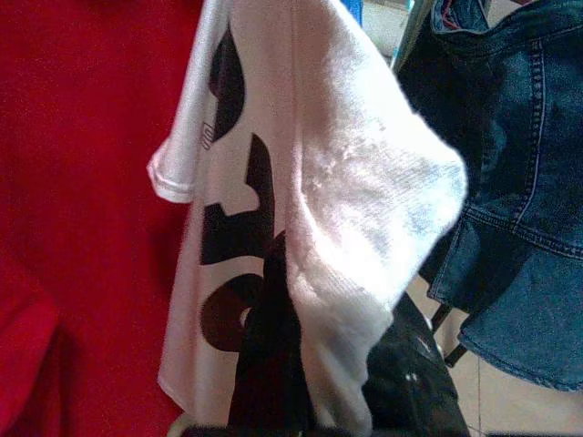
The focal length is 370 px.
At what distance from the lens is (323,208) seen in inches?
2.32

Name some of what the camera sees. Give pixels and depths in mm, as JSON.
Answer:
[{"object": "white fabric", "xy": [346, 237], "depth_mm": 57}]

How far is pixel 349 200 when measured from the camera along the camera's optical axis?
0.191ft

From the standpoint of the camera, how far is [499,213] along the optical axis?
38.6 cm

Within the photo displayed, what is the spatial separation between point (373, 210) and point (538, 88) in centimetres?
36.8

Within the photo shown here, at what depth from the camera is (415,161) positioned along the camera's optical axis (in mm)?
57

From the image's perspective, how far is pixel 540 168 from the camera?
350 mm

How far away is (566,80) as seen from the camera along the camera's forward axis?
1.044ft

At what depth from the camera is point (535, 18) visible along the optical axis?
12.62 inches

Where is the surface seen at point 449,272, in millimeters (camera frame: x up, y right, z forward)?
(-66, 190, 448)

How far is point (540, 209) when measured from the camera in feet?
1.154

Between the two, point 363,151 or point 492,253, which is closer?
point 363,151

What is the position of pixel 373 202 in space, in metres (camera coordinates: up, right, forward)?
(0.003, 0.012, 0.058)

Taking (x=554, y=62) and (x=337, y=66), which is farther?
(x=554, y=62)

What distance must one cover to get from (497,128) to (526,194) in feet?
0.236

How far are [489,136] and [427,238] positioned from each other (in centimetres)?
38.0
